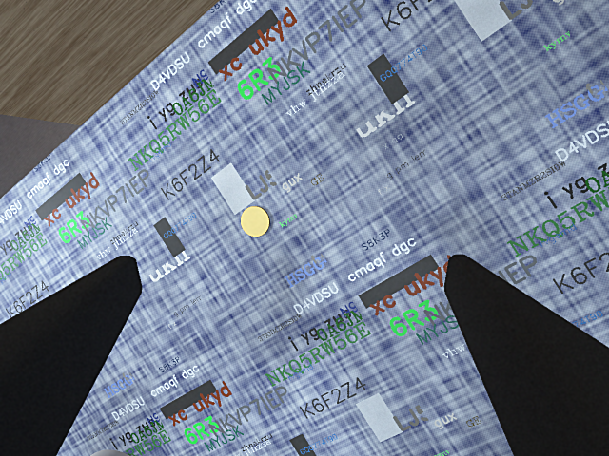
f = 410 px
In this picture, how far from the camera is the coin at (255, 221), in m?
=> Approximately 0.321 meters.
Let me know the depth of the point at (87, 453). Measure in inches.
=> 15.7 inches, roughly.
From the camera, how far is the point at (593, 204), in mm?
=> It's about 265 millimeters away.
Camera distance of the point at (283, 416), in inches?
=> 13.4 inches, roughly.
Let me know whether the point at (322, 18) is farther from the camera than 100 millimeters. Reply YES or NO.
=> YES
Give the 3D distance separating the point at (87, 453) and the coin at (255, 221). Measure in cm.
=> 29.2 centimeters or so.
